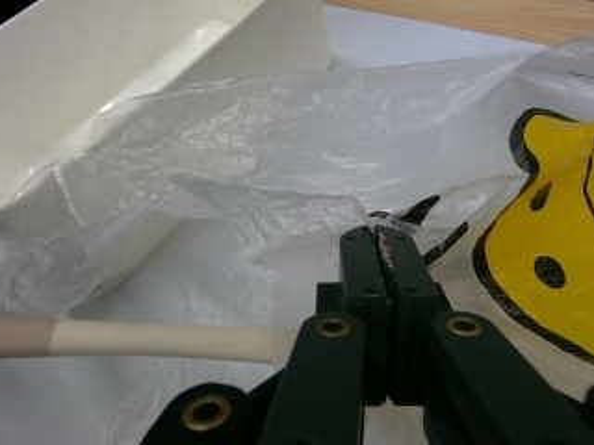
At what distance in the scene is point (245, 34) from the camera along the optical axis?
0.244 meters

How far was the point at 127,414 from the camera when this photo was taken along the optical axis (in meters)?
0.227

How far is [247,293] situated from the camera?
0.245 metres

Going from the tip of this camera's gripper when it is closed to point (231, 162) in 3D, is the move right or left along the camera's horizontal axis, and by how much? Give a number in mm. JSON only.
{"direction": "left", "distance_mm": 56}

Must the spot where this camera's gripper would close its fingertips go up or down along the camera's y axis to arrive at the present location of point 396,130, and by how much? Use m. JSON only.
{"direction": "up", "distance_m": 0.065}

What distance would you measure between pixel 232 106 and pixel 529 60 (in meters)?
0.192

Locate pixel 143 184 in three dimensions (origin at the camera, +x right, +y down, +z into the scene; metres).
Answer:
(-0.079, -0.020, 0.219)

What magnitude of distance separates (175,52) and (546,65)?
1.109 ft

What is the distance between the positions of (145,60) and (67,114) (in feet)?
0.292

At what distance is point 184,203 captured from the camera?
231 millimetres

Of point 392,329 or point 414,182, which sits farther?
point 414,182

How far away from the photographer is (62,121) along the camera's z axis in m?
0.380

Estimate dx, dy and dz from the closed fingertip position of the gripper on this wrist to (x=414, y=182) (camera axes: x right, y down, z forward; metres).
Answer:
(0.054, -0.031, 0.131)

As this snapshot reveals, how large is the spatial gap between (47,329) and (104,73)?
300mm

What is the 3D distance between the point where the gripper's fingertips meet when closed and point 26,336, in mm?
138

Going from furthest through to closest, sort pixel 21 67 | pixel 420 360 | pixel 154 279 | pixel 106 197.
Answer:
pixel 21 67, pixel 154 279, pixel 106 197, pixel 420 360

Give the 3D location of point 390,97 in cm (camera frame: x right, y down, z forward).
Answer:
(6.0, -8.0, 25.2)

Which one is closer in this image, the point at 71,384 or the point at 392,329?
the point at 392,329

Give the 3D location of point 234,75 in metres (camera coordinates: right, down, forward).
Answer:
(-0.038, -0.091, 0.253)

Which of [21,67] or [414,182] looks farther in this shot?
[21,67]

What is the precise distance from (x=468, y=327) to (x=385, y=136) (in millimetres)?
202

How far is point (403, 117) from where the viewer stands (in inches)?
10.00

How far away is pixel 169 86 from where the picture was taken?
220 mm

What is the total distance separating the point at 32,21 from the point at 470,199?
1.190 ft

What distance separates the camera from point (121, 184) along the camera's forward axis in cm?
21.2

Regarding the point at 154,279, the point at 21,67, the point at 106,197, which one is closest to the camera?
the point at 106,197

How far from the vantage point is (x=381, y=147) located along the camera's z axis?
253 mm
